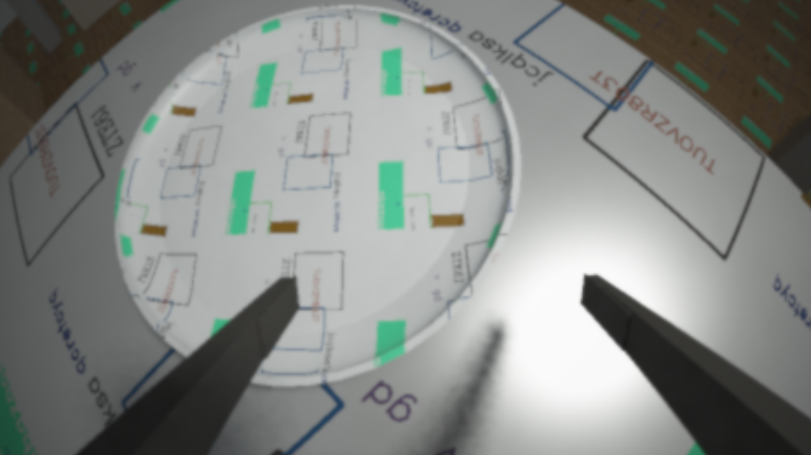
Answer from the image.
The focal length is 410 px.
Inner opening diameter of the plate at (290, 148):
0.250 meters
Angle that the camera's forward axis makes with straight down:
21°
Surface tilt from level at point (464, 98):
24°
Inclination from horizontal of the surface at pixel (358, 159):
0°
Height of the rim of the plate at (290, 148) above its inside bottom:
0.017 meters
